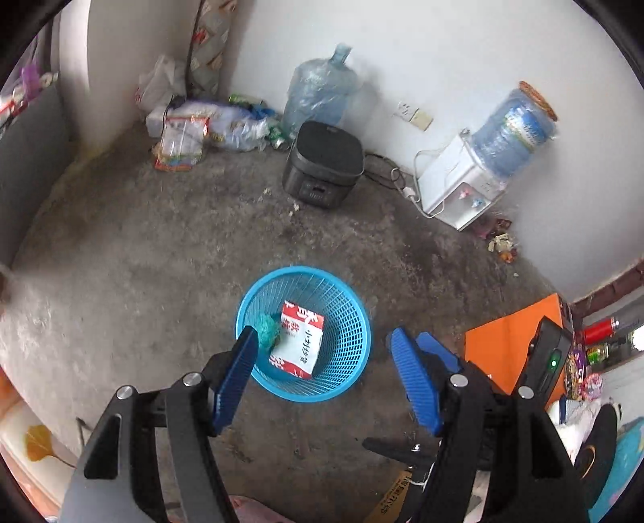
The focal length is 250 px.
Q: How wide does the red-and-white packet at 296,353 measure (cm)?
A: Probably around 8.8 cm.
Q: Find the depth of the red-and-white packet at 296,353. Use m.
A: I'd say 0.514 m.
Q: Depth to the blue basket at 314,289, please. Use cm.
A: Its depth is about 53.7 cm.
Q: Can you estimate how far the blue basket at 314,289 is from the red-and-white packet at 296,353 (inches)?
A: roughly 5.7 in
